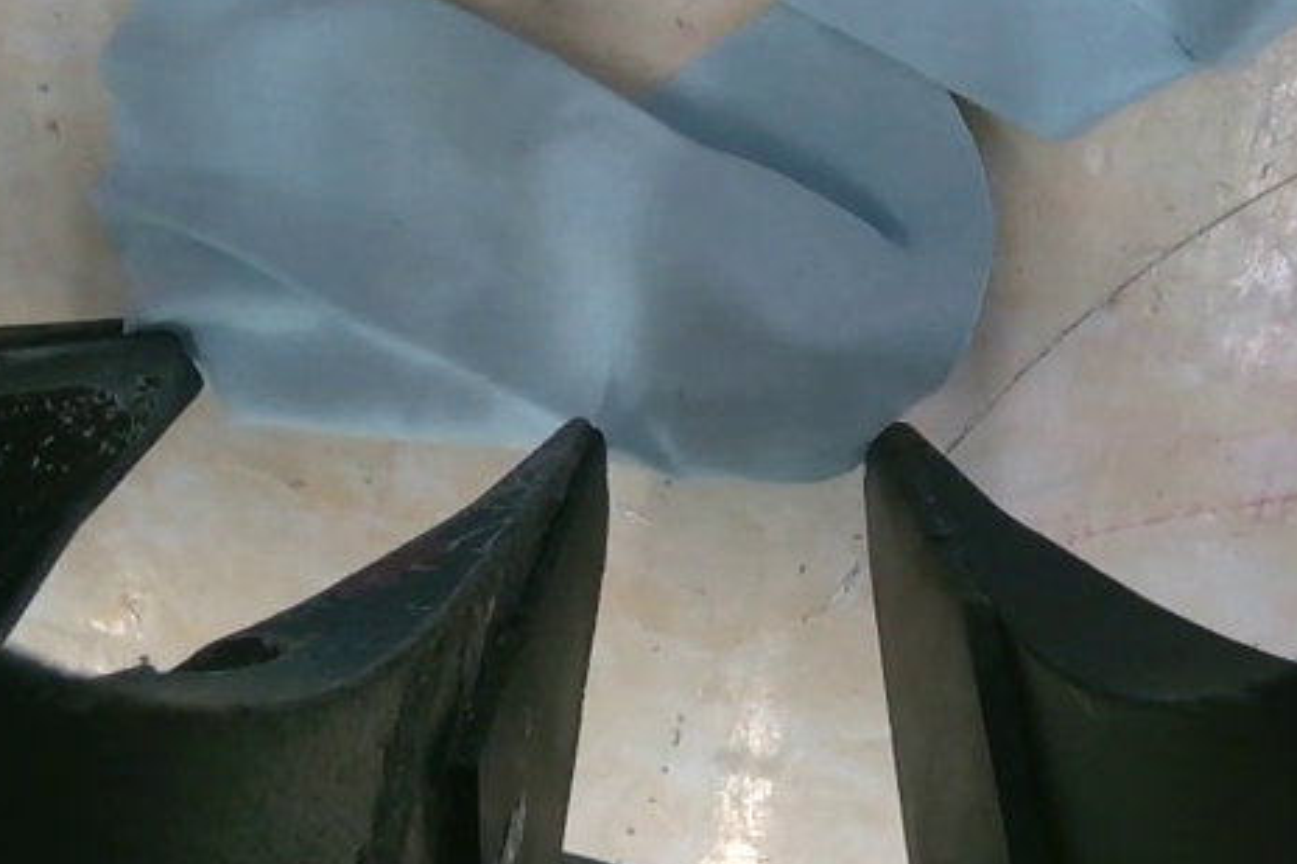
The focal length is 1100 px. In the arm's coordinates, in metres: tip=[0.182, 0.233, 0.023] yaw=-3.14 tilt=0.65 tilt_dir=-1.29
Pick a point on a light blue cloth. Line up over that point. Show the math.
Light blue cloth: at (412, 227)
Where the gripper would land: (750, 425)
Error right in the picture ≈ -0.052 m
Error up in the picture ≈ 0.025 m
Picture right, in the arm's axes = (cos(yaw), sin(yaw)) = (cos(-3.14), sin(-3.14)) = (-1.000, -0.002)
Picture up, in the arm's axes = (-sin(yaw), cos(yaw)) = (0.002, -1.000)
Move = error right × picture right + error up × picture up = -0.052 × (-1.000, -0.002) + 0.025 × (0.002, -1.000) = (0.052, -0.025) m
New position = tip + move = (0.182, 0.233) + (0.052, -0.025) = (0.234, 0.208) m
Distance to move = √(0.052² + (-0.025)²) = 0.058 m
Lined up already (within 0.02 m)? 0.058 ≥ 0.02, so no
